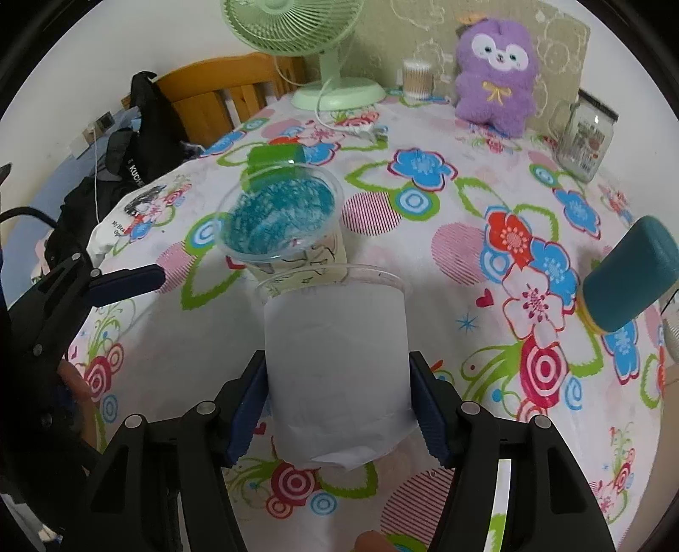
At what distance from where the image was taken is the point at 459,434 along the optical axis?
0.07 metres

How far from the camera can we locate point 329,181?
149 millimetres

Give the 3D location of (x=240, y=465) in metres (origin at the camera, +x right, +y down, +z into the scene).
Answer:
(-0.062, 0.113, 0.132)

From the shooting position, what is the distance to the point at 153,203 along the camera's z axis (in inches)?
11.15

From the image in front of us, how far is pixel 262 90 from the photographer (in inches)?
20.26

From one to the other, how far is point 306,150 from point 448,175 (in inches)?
6.75

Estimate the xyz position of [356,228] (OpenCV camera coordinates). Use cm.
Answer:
(1.6, -5.2, 21.6)

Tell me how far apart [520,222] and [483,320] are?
0.407 ft

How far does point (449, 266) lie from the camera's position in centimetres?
18.9

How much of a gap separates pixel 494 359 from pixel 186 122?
41.19 inches

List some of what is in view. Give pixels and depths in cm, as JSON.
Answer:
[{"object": "white cup", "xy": [338, 374], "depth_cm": 8.9}]

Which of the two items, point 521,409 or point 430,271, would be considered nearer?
point 521,409

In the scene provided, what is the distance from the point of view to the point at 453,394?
8.3cm

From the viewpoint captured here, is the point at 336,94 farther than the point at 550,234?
Yes

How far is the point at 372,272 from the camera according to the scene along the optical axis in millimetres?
180

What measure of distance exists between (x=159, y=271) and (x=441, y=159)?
299 mm

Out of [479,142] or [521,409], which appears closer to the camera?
[521,409]

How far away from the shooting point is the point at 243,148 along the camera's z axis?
1.044 ft
